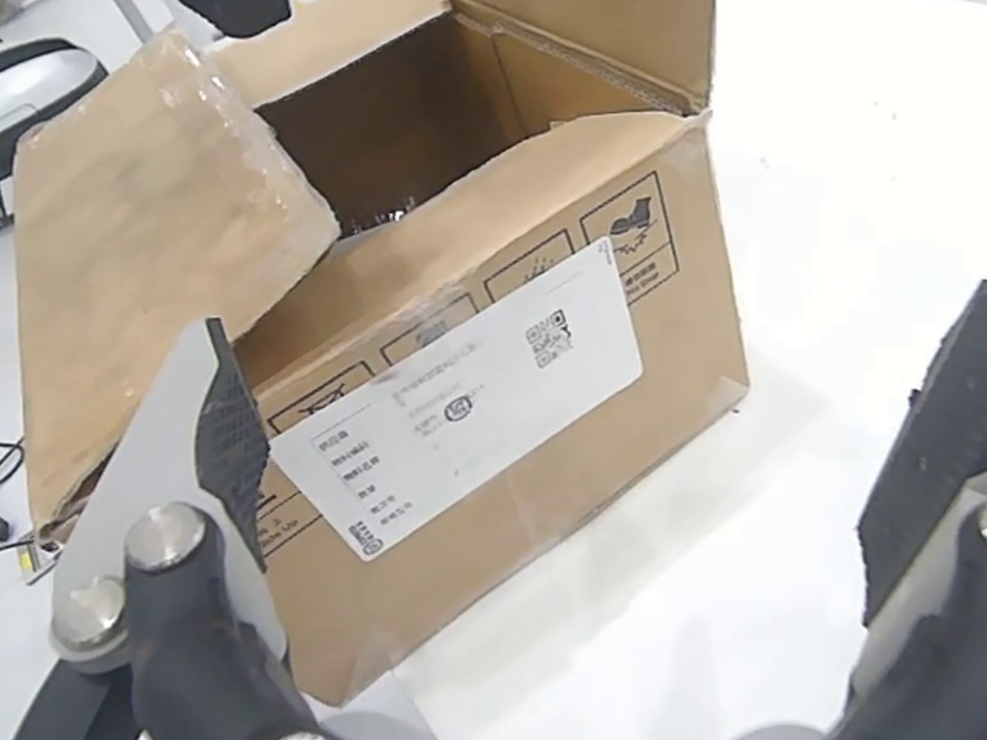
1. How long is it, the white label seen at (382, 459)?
around 12.9 cm
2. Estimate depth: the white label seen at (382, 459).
around 25.2 cm
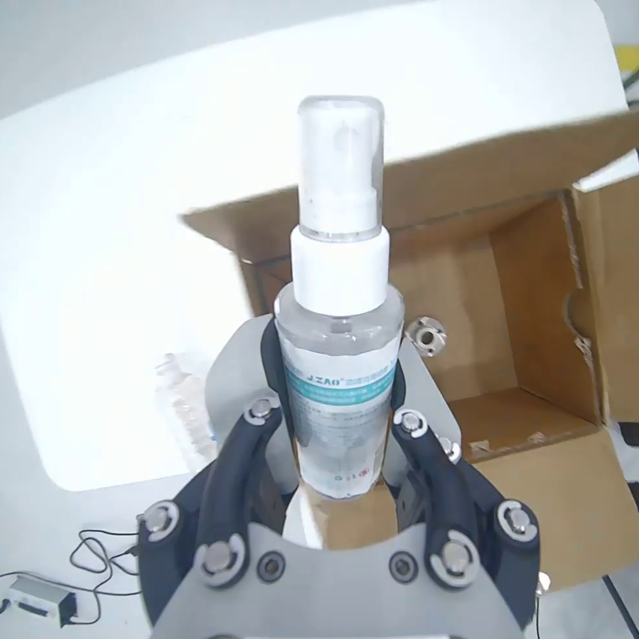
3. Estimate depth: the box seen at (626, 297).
around 25.7 cm
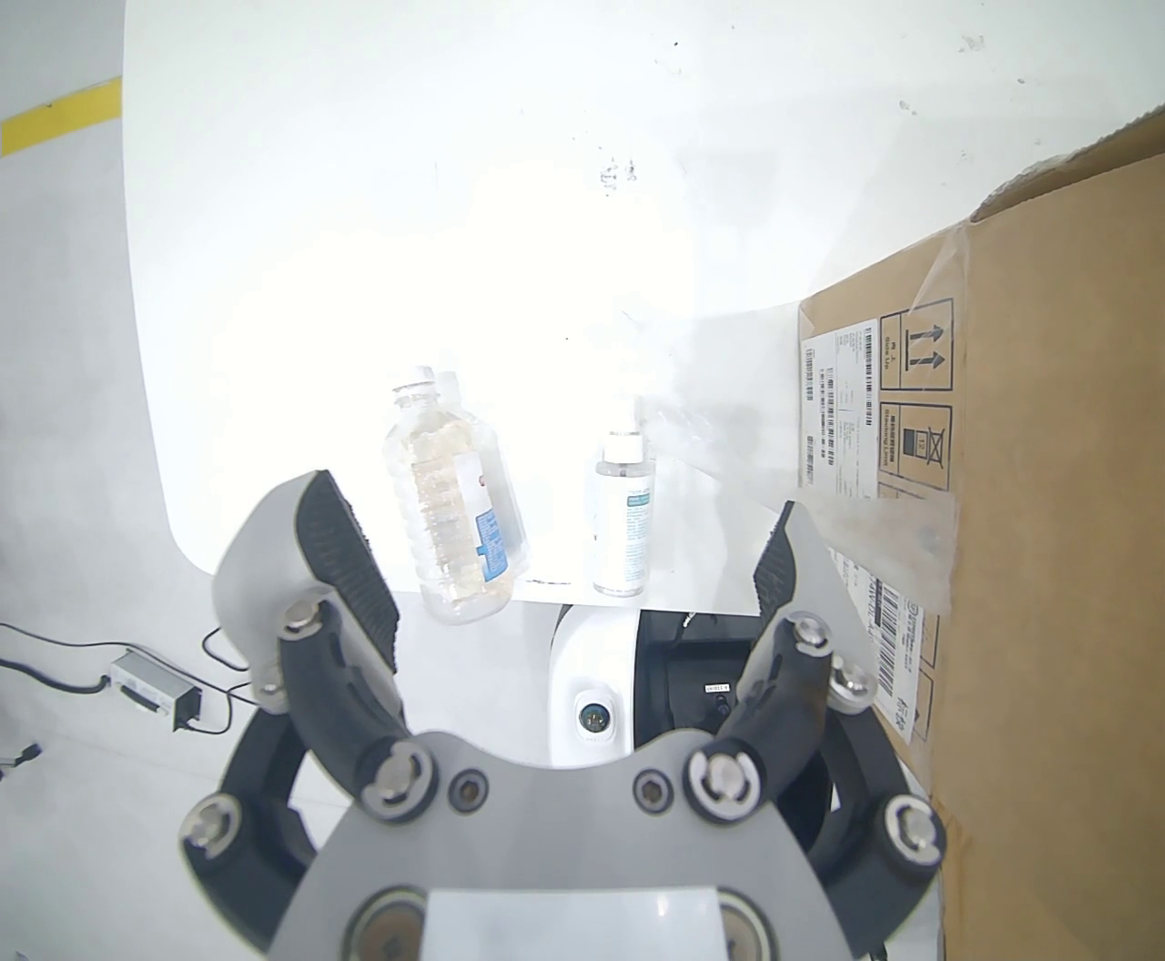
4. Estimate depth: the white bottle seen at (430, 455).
around 28.2 cm
